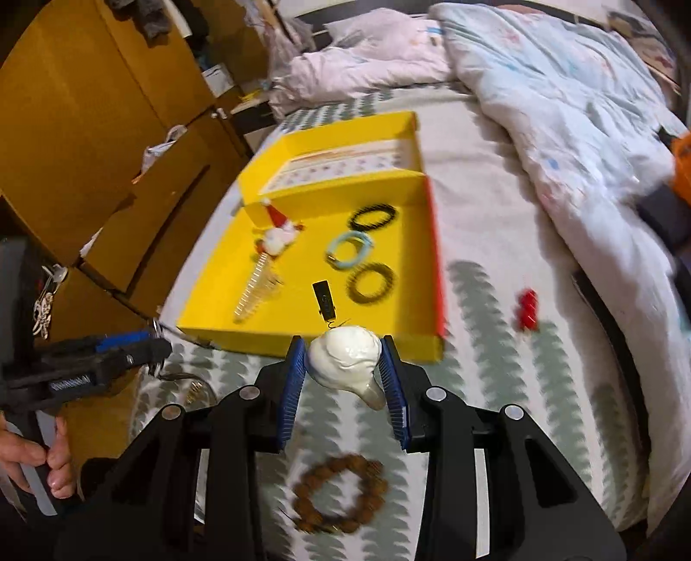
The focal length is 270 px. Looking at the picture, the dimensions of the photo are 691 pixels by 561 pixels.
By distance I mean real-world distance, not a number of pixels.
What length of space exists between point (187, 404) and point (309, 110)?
0.953 metres

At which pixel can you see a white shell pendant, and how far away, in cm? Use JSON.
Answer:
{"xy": [346, 360], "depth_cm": 10.5}

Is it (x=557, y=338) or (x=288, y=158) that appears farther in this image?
(x=288, y=158)

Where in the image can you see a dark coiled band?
(370,283)

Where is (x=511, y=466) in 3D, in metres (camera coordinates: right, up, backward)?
(0.045, -0.049, -0.046)

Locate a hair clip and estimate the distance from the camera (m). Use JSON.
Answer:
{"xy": [255, 287], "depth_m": 0.342}

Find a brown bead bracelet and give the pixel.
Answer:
(339, 494)

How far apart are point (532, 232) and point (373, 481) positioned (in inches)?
14.22

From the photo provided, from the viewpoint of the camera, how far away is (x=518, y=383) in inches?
8.12

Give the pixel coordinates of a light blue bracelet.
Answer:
[349, 255]

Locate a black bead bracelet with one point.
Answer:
[372,216]

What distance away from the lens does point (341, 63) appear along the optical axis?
71.2 cm

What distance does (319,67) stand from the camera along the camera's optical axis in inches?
28.58

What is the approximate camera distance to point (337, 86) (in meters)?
0.728

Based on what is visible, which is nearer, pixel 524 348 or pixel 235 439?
pixel 235 439

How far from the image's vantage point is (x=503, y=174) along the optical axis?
0.373m

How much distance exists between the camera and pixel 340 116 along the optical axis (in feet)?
2.274

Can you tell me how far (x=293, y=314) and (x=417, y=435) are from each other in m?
0.279

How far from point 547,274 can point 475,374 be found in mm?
166

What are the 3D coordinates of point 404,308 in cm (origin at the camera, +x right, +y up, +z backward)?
(7.0, -3.4, -28.7)

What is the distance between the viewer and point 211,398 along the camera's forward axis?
0.308 meters

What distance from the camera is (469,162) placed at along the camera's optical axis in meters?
0.412
